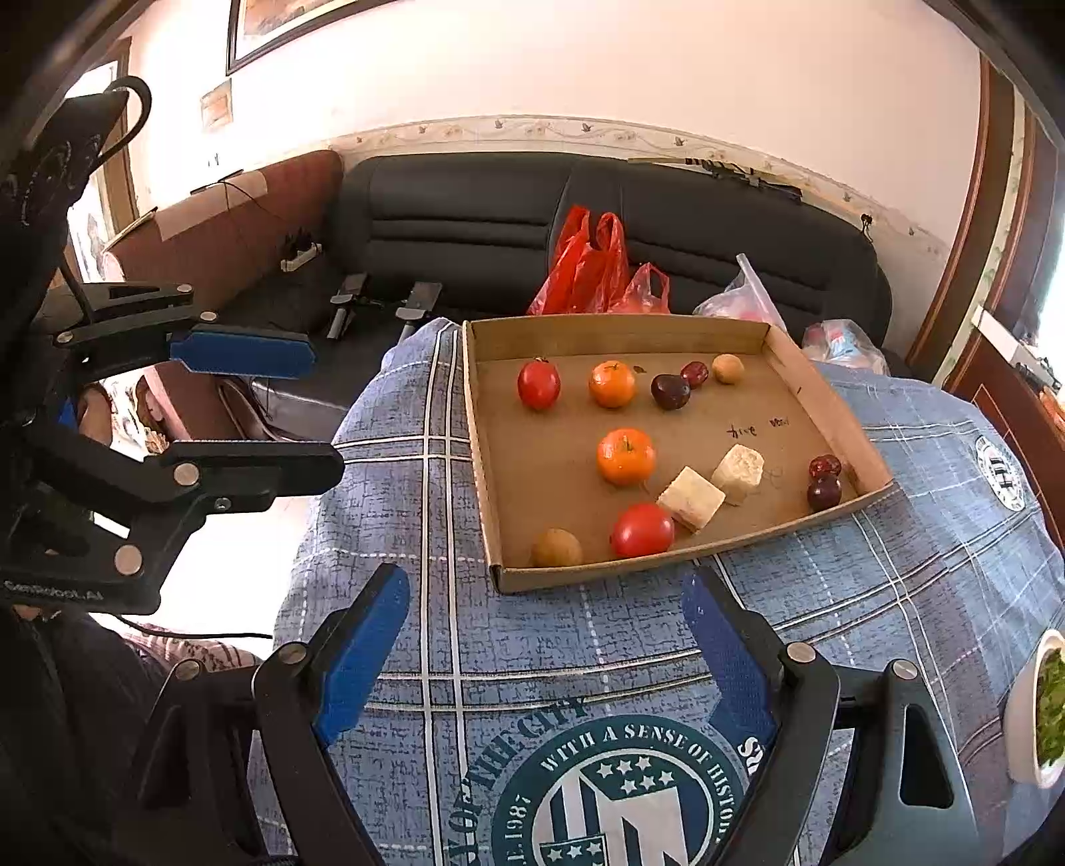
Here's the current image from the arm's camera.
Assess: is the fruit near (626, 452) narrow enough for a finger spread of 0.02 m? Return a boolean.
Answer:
false
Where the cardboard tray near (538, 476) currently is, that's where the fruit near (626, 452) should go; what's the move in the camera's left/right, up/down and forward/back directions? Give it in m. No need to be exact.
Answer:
left by 0.05 m, down by 0.01 m, forward by 0.02 m
